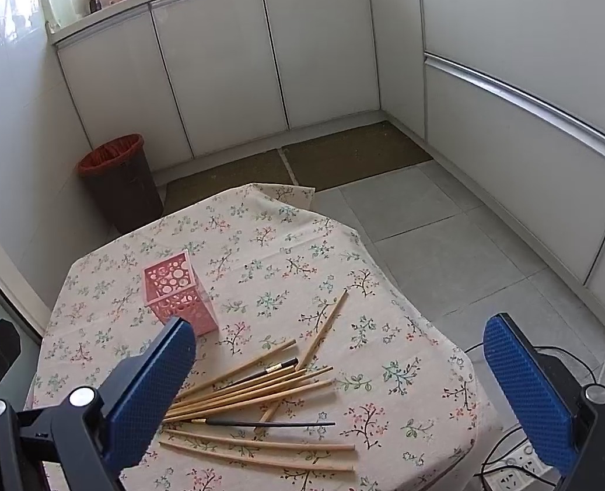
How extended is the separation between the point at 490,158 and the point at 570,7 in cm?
47.5

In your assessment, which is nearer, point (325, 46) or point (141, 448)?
point (141, 448)

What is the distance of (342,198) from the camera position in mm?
1141

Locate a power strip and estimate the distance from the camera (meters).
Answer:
(513, 474), 0.430 meters

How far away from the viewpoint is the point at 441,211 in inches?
39.48

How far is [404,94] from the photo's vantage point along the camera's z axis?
3.829ft

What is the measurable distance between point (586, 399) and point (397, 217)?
99.5cm

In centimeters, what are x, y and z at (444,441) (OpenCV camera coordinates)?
(14.6, 21.5, 32.5)

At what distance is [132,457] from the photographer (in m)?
0.070

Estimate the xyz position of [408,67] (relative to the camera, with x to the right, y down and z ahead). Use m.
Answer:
(0.348, -0.600, 1.072)

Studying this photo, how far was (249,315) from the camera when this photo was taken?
1.703 ft

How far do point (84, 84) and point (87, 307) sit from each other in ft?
3.106

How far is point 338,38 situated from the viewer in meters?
1.203

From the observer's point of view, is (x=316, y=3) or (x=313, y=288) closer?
(x=313, y=288)

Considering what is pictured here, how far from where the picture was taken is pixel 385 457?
329 mm

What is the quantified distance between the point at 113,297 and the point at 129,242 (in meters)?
0.150

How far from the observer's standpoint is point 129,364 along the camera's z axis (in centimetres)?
8.7

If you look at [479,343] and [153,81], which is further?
[153,81]
